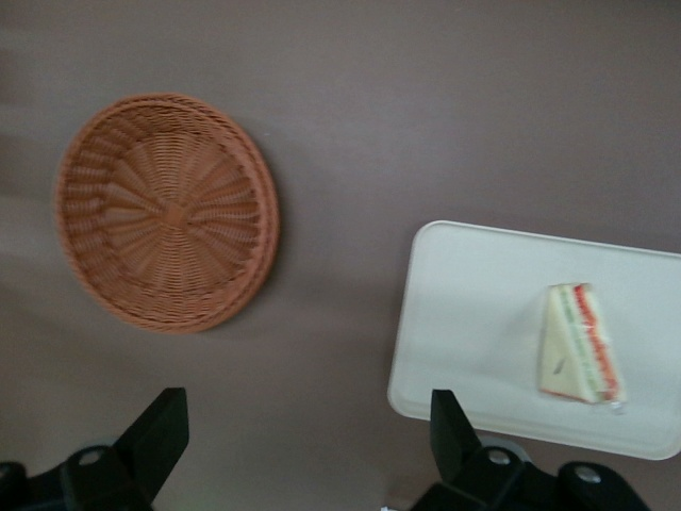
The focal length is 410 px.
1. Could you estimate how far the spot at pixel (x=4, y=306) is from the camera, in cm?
Around 60.4 cm.
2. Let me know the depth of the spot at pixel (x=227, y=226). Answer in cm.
Looks like 53.7 cm.
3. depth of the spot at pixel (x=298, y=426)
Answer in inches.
The spot at pixel (x=298, y=426) sits about 22.9 in away.
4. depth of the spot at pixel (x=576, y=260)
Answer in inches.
About 20.1 in.
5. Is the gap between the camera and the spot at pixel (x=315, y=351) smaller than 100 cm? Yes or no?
Yes.
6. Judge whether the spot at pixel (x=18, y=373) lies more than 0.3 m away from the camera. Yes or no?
Yes.
